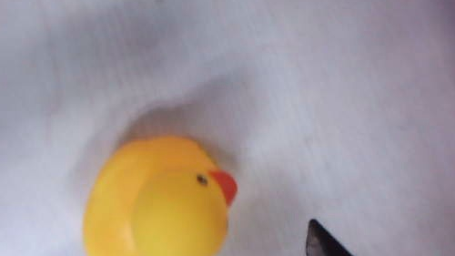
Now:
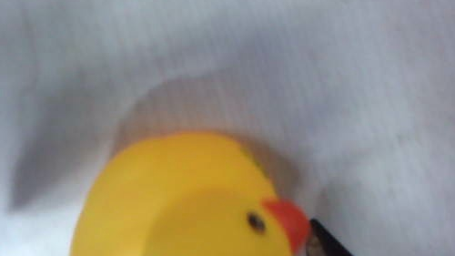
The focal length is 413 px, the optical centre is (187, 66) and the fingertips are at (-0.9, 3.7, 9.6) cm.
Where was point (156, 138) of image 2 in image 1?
[142, 141]
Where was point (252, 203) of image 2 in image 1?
[200, 171]
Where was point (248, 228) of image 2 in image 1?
[197, 182]
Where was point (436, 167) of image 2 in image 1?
[332, 159]
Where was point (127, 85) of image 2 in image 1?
[122, 108]
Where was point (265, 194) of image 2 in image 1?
[210, 168]
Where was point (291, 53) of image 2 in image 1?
[231, 84]
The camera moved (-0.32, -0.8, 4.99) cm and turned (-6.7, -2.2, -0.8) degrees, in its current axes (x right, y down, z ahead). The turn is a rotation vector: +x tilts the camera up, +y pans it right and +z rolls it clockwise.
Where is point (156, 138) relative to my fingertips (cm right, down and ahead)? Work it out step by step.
Match in image 1: (142, 141)
Lens distortion: small
With the camera's turn undone = (142, 141) rotated by (6.7, 2.2, 0.8) degrees = (158, 91)
Disparity in y = 91 - 138 = -47 px
Pixels from centre = 91 - 66 = 25 px
Depth = (focal length * move down - pixels from centre * move ahead) / disparity = (413 * (-0.8) - 25 * 4.99) / (-47) = (-330.4 - 124.75) / (-47) = -455.15 / (-47) = 9.7 cm
Right of the camera = (x - centre x) * depth / focal length = (156 - 187) * 9.7 / 413 = -0.7 cm
Down from the camera = (y - centre y) * depth / focal length = (138 - 66) * 9.7 / 413 = 1.7 cm
From the fingertips = (right, down, depth) - fingertips = (-0.7, 1.7, 9.7) - (-0.9, 3.7, 9.6) = (0.2, -2.0, 0.1) cm
Would the fingertips close on that exact spot? maybe
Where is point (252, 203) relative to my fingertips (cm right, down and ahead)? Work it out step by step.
Match in image 1: (200, 171)
Lens distortion: small
With the camera's turn undone = (200, 171) rotated by (6.7, 2.2, 0.8) degrees = (214, 121)
Disparity in y = 121 - 203 = -82 px
Pixels from centre = 121 - 66 = 55 px
Depth = (focal length * move down - pixels from centre * move ahead) / disparity = (413 * (-0.8) - 55 * 4.99) / (-82) = (-330.4 - 274.45) / (-82) = -604.85 / (-82) = 7.4 cm
Right of the camera = (x - centre x) * depth / focal length = (252 - 187) * 7.4 / 413 = 1.2 cm
Down from the camera = (y - centre y) * depth / focal length = (203 - 66) * 7.4 / 413 = 2.5 cm
From the fingertips = (right, down, depth) - fingertips = (1.2, 2.5, 7.4) - (-0.9, 3.7, 9.6) = (2.1, -1.2, -2.2) cm
Would the fingertips close on that exact spot? no
